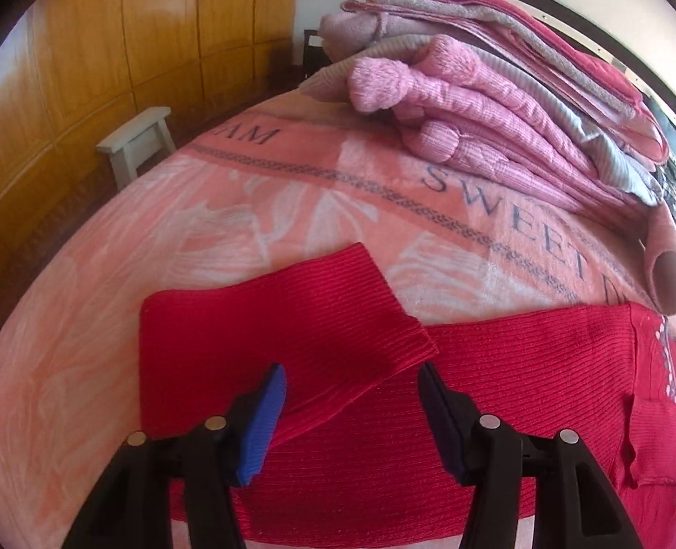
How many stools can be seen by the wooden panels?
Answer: One stool
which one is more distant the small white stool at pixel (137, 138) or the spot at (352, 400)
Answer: The small white stool at pixel (137, 138)
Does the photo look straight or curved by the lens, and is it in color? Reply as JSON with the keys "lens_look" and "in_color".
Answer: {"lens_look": "curved", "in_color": true}
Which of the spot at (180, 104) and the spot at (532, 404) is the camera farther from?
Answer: The spot at (180, 104)
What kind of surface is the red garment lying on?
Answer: It is lying on a light pink and white patterned cloth with printed lettering.
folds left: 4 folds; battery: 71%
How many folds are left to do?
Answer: 4 folds
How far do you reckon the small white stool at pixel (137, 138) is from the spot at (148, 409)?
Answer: 109.8 centimetres
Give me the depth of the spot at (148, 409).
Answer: 10.8 centimetres
